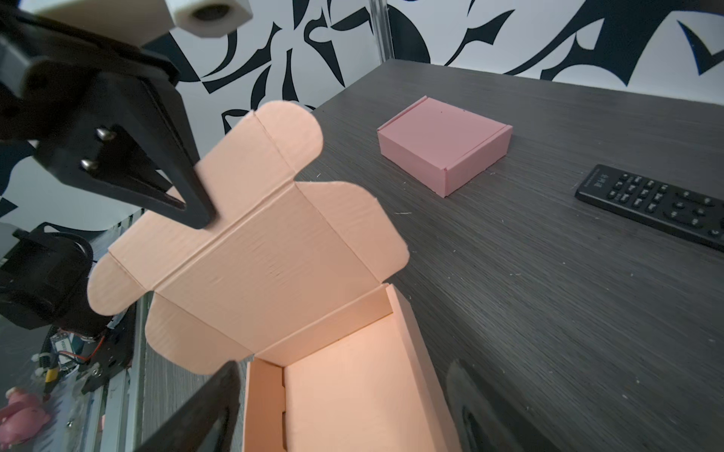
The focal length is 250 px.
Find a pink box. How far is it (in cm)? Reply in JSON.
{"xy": [443, 143], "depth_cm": 33.1}
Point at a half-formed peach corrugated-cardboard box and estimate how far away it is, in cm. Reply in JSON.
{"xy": [267, 284], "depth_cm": 18.6}
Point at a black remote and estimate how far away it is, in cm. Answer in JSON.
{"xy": [617, 187], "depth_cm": 23.7}
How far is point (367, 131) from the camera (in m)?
0.496
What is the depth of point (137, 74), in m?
0.141
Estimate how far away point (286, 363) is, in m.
0.233
